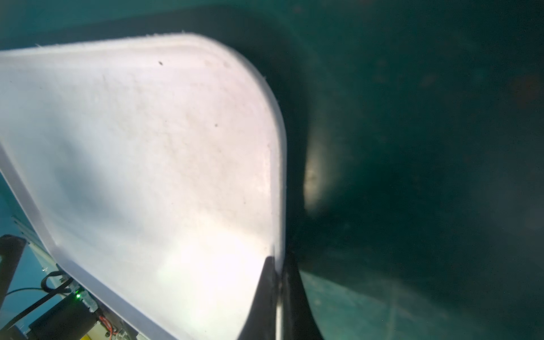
Of the point at (x=104, y=312) and the point at (x=278, y=318), is the latter farther from the camera?
(a) Yes
(b) No
Answer: b
How much is the distance from the point at (x=164, y=78) to the point at (x=464, y=108)?
(a) 0.40 meters
(b) 0.10 meters
(c) 0.20 meters
Answer: b
Of the point at (x=464, y=108) and the point at (x=47, y=67), which sits deeper in the scene?
(a) the point at (x=464, y=108)
(b) the point at (x=47, y=67)
Answer: b
which is nearer, the point at (x=85, y=187) or the point at (x=164, y=78)
(a) the point at (x=85, y=187)
(b) the point at (x=164, y=78)
Answer: b
